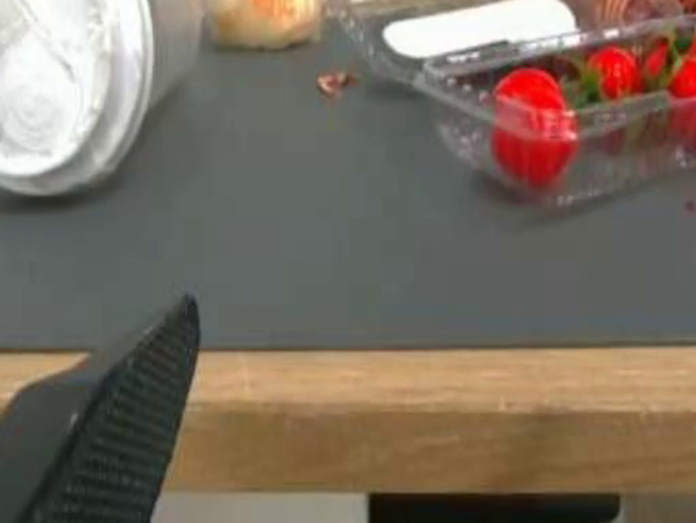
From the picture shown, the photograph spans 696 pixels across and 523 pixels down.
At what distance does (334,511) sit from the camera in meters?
1.094

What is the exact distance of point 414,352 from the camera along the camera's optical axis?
0.614 feet

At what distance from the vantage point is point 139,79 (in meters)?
0.262

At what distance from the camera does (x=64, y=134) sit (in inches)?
10.14

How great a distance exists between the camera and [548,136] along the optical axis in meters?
0.230

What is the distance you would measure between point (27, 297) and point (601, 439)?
177 millimetres

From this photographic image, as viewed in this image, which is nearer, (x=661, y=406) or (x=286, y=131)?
(x=661, y=406)

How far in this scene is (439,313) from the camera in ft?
0.655

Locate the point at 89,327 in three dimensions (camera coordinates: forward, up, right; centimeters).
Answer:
(20.7, -1.5, -7.7)

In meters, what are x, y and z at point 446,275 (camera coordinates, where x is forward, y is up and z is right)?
(0.217, -0.004, 0.033)

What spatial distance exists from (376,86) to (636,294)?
0.216m

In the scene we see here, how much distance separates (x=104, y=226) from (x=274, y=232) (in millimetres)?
66

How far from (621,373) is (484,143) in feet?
0.373

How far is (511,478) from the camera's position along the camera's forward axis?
0.567 feet

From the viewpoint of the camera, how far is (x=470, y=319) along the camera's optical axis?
19.6 cm

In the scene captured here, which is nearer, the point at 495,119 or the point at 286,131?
the point at 495,119

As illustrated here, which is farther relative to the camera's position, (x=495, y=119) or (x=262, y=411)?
(x=495, y=119)
